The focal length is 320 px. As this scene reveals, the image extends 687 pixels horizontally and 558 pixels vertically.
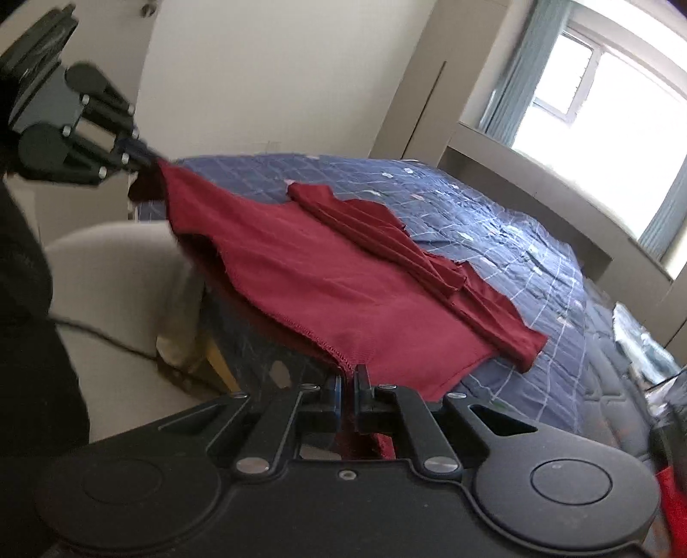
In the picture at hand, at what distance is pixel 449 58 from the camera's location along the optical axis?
66.75 inches

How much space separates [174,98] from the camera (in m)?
1.056

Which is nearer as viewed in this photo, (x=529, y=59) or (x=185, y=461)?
(x=185, y=461)

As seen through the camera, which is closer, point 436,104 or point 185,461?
point 185,461

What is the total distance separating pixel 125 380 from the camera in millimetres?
220

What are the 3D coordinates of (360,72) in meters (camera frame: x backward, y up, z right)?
(-1.677, 1.403, 0.074)

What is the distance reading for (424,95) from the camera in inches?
75.27

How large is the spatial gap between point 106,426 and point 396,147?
2390 millimetres

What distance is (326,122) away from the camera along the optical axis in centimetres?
179.3

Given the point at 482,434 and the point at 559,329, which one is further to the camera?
the point at 559,329

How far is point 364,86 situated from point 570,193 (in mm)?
1488

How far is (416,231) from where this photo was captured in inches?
28.03

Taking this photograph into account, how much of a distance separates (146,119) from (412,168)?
1.202 meters

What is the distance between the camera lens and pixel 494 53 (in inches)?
61.58

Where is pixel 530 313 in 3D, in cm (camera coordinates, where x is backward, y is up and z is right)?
(-58.5, -3.8, 37.3)

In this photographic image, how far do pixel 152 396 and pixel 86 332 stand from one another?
0.098 m

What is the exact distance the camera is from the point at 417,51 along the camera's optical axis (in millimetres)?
1803
